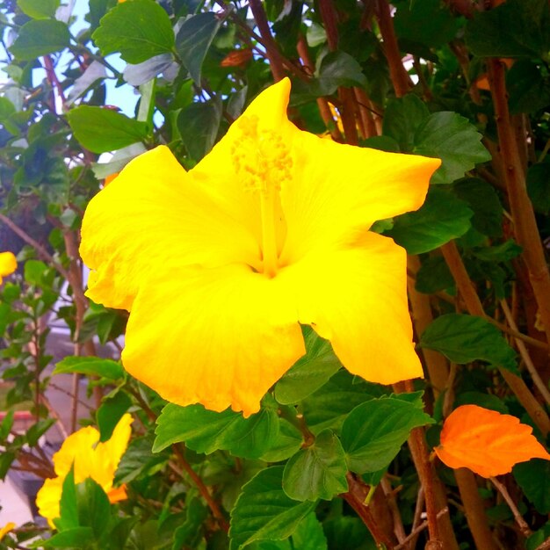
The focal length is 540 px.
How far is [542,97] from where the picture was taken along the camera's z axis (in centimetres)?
52

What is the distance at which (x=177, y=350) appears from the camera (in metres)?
0.26

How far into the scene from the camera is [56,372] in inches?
20.2

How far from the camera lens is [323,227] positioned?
32 centimetres

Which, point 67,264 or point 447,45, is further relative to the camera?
point 67,264

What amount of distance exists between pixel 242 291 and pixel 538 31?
39 centimetres

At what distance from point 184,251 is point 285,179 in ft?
0.30

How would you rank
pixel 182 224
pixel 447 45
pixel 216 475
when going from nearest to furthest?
pixel 182 224, pixel 216 475, pixel 447 45

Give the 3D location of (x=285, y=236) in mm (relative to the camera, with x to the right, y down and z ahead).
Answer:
(8, -26, 370)

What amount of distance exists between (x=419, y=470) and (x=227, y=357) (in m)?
0.22

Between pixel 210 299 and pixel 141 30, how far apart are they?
290mm

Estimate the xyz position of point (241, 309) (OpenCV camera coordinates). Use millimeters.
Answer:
(-17, 18, 271)

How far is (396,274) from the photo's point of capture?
0.27m

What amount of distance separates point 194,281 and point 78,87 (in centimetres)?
42

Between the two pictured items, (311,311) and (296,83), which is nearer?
(311,311)

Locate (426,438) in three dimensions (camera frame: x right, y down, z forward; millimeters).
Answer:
(130, 140, 458)

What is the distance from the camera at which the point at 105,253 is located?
1.02 feet

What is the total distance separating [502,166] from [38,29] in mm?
510

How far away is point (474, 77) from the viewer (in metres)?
0.66

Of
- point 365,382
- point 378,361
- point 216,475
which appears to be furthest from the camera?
point 216,475

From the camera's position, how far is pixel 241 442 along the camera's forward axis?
33 cm

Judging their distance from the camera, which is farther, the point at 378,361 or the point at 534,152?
the point at 534,152

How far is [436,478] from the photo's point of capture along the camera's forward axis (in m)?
0.51
